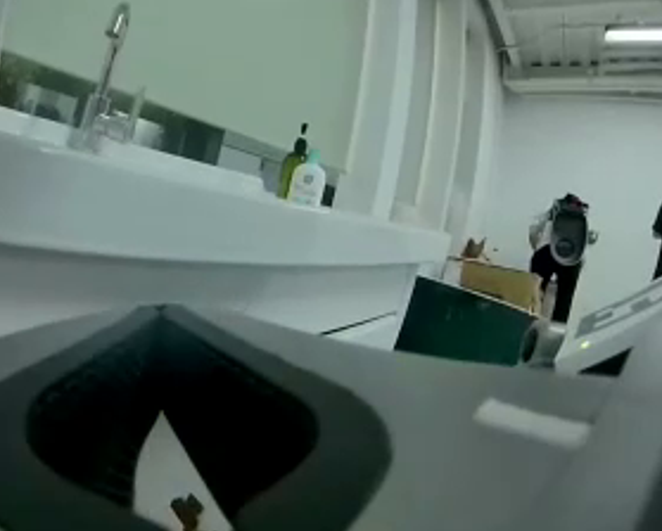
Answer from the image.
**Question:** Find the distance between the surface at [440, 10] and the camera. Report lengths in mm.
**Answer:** 2385mm

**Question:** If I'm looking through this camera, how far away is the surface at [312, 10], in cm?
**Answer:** 117.7cm

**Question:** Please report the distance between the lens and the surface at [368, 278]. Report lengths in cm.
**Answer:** 53.3cm

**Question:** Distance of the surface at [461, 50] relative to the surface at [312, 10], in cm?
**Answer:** 165.6cm

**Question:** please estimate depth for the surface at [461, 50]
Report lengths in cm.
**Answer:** 239.4cm

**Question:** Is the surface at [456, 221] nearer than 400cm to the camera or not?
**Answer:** yes

